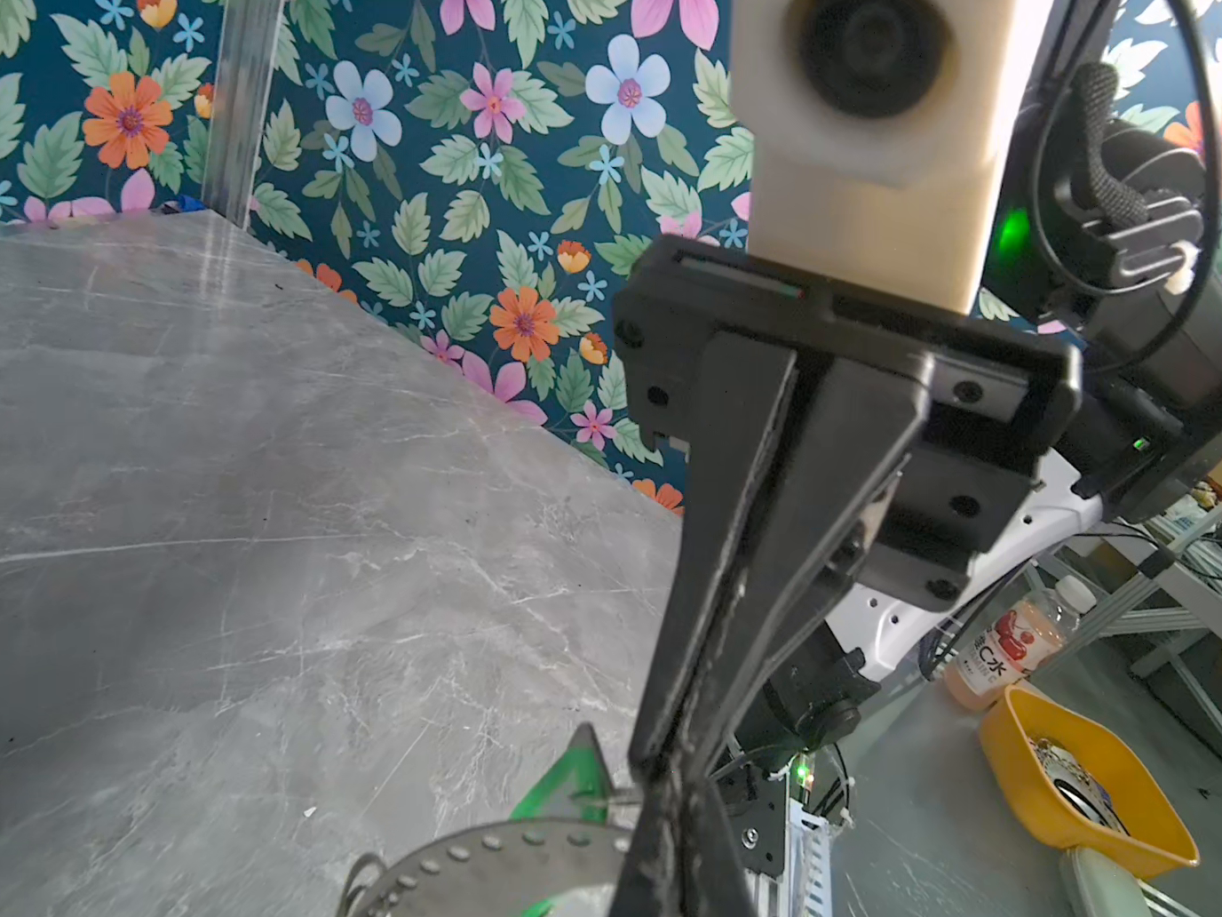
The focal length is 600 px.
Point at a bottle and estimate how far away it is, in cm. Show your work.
Pixel: (1001, 652)
Opposite edges: (951, 693), (1086, 585)
Size in the image = √((1086 − 951)² + (693 − 585)²) = 173 px
True size ≈ 19.9 cm
Distance = focal length × true size ÷ size in the image = 600 × 19.9 ÷ 173 = 69.0 cm
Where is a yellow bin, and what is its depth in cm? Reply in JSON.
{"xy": [1007, 741], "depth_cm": 67.4}
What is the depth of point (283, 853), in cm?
31.3
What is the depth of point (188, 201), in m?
0.669
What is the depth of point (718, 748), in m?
0.103
